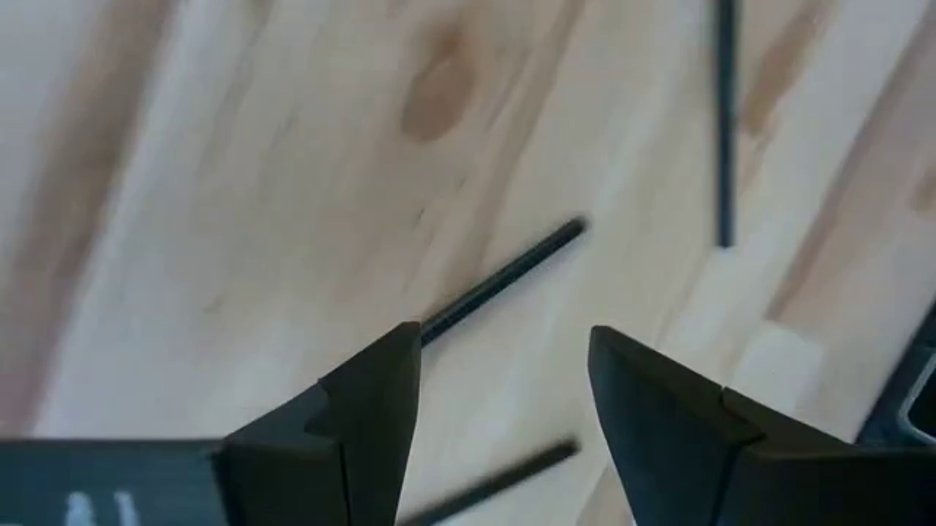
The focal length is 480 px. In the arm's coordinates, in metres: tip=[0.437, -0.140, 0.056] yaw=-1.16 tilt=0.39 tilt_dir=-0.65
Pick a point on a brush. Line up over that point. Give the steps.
Brush: pixel (497, 285)
Spot straight below the gripper: (457, 306)
Offset right in the picture: about 0.014 m
Offset up in the picture: about 0.006 m
Picture right, in the arm's axes = (cos(yaw), sin(yaw)) = (cos(-1.16), sin(-1.16)) = (0.399, -0.917)
Picture up, in the arm's axes = (-sin(yaw), cos(yaw)) = (0.917, 0.399)
Move = offset right * picture right + offset up * picture up = 0.014 * (0.399, -0.917) + 0.006 * (0.917, 0.399) = (0.011, -0.010) m
Target = tip + move = (0.437, -0.140) + (0.011, -0.010) = (0.448, -0.150) m
Distance to move = sqrt(0.011^2 + (-0.010)^2) = 0.015 m
Lined up before moving (within 0.02 m)? 0.015 < 0.02, so yes
